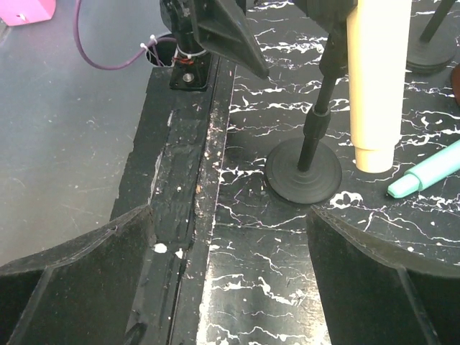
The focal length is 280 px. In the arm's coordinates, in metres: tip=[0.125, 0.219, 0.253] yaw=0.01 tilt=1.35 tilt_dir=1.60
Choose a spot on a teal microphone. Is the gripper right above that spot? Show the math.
Teal microphone: at (443, 163)
Where the gripper would land: (245, 277)
Gap right in the image ≈ 0.264 m
Gap up in the image ≈ 0.131 m
Image right, in the arm's axes = (cos(yaw), sin(yaw)) = (cos(0.01), sin(0.01)) = (1.000, 0.010)
Image up, in the arm's axes = (-sin(yaw), cos(yaw)) = (-0.010, 1.000)
Move = gap right × image right + gap up × image up = 0.264 × (1.000, 0.010) + 0.131 × (-0.010, 1.000) = (0.263, 0.134) m
Goal = tip + move = (0.125, 0.219) + (0.263, 0.134) = (0.388, 0.353) m
Distance to move = √(0.263² + 0.134²) = 0.295 m
Lined up (within 0.02 m)? 0.295 ≥ 0.02, so no
